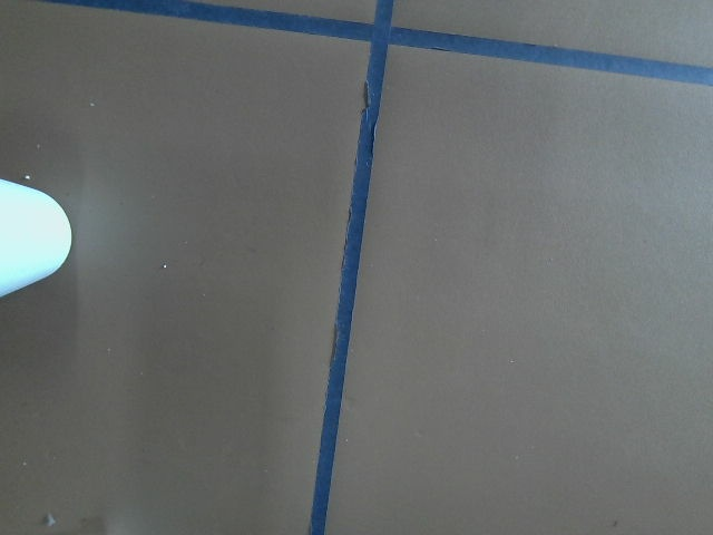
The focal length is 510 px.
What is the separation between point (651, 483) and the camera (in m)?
0.34

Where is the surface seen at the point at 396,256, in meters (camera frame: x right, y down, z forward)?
(0.024, -0.006, 0.321)

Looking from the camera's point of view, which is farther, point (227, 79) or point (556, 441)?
point (556, 441)

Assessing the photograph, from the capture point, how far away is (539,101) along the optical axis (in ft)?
1.02

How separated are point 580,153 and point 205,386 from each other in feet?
0.91

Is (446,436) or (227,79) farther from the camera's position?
(446,436)

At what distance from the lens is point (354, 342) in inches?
12.88

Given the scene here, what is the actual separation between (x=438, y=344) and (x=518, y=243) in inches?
3.18

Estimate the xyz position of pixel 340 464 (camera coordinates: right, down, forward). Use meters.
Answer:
(-0.011, 0.129, 0.335)

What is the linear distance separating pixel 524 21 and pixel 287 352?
0.25 metres

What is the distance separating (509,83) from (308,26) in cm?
12.5

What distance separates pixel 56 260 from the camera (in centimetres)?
30.5

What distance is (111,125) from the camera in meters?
0.31

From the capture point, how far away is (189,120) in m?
0.31

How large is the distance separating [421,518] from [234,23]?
33.3 centimetres

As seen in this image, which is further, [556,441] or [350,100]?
[556,441]

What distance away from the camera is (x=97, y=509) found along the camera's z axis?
0.34 meters

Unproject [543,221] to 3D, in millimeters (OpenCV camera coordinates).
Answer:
(114, -28, 318)

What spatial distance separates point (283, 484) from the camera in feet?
1.10

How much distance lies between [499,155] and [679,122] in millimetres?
110

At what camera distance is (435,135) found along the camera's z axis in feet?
1.03
